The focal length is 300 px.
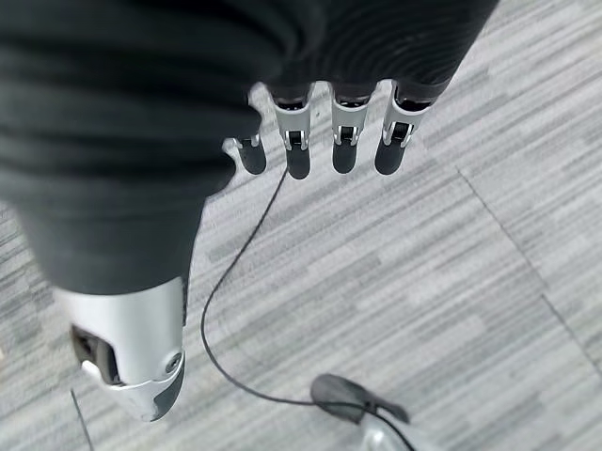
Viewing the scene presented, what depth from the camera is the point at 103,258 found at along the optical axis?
0.070 meters

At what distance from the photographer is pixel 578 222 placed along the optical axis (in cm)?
57.7

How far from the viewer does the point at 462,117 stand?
662 mm

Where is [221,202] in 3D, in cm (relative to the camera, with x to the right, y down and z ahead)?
(-14.9, -8.4, 68.9)

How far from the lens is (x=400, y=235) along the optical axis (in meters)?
0.614

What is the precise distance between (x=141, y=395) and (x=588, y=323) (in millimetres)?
736

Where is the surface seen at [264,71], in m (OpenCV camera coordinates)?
(-0.004, -0.032, 0.058)

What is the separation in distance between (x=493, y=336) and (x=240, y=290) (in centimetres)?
49.0

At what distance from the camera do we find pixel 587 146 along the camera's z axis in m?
0.610

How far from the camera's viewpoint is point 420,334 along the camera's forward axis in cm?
56.5

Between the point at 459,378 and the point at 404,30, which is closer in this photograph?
the point at 404,30

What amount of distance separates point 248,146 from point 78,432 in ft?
2.452

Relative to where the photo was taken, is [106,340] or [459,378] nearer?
[106,340]

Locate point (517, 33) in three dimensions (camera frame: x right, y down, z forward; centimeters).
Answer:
(54.7, -48.4, 69.6)

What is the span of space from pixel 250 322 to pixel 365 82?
0.580m

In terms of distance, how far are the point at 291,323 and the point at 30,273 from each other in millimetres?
636

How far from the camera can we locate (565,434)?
498 mm

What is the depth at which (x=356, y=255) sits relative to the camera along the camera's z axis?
0.615 metres

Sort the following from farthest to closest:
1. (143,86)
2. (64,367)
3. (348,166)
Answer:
(64,367)
(348,166)
(143,86)

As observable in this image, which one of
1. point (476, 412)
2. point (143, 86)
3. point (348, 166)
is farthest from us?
point (476, 412)

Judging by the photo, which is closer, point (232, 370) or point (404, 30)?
point (404, 30)

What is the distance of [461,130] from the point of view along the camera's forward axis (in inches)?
25.77

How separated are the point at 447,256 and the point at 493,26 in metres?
0.582
